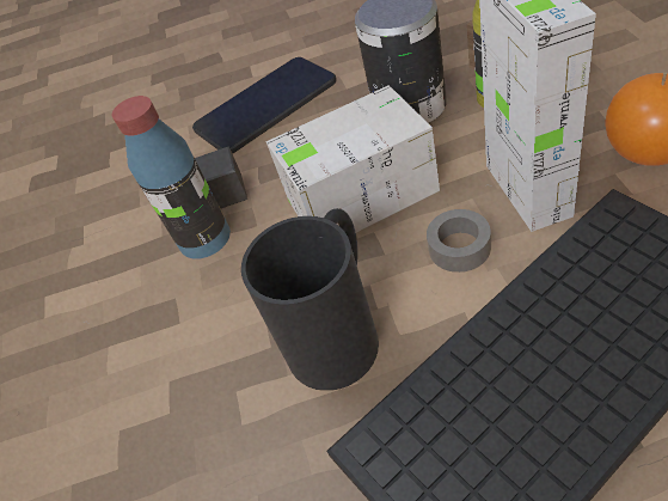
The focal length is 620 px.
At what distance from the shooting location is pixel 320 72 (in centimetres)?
68.5

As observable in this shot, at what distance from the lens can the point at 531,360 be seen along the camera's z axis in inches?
15.84

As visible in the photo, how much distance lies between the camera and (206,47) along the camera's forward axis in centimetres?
79.0

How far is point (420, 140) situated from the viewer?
0.492 m

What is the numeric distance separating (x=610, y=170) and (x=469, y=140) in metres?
0.128

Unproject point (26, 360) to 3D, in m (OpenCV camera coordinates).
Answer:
(-0.250, 0.089, 0.519)

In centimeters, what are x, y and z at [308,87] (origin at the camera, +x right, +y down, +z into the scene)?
(-2.7, -17.6, 67.1)

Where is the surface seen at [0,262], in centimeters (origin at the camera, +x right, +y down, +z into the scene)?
(-31.6, 1.1, 60.5)

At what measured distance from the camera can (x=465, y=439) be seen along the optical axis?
0.382 metres

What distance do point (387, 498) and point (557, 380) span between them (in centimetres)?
12.9

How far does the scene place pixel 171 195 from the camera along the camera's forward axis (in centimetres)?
49.3

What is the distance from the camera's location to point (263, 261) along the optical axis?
41.1 centimetres

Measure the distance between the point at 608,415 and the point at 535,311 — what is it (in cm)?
8.4

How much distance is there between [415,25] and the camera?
20.53 inches

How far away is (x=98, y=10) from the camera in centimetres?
92.6
